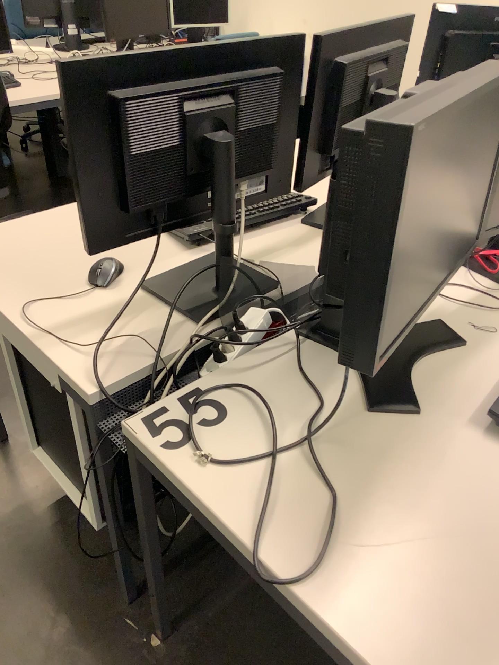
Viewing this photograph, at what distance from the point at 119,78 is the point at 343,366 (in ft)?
2.11

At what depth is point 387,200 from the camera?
673 mm

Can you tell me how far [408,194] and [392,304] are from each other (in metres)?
0.57

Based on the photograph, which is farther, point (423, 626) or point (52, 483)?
point (52, 483)

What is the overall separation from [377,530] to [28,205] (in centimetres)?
309

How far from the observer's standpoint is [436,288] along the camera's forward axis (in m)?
1.32

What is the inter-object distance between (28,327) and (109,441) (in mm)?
323

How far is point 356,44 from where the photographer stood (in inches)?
56.4

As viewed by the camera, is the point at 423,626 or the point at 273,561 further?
the point at 273,561

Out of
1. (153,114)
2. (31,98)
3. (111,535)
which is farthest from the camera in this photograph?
(31,98)

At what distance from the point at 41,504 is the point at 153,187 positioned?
1.07 meters

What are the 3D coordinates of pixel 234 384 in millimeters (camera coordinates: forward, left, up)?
(1031, 27, -110)

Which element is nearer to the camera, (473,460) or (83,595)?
(473,460)

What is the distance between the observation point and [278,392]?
1.02 m

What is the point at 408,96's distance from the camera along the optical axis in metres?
0.77

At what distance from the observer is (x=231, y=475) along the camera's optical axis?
0.86 meters

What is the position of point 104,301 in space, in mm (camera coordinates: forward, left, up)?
(1251, 327, 54)

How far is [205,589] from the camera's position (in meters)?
1.46

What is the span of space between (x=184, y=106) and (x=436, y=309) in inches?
27.7

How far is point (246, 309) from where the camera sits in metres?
1.22

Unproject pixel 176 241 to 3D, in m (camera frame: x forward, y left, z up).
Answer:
(1.50, 0.19, 0.23)

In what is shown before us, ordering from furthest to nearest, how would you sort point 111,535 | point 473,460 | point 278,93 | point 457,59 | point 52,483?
point 457,59 > point 52,483 > point 111,535 > point 278,93 > point 473,460

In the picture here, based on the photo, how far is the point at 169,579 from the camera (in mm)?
1473
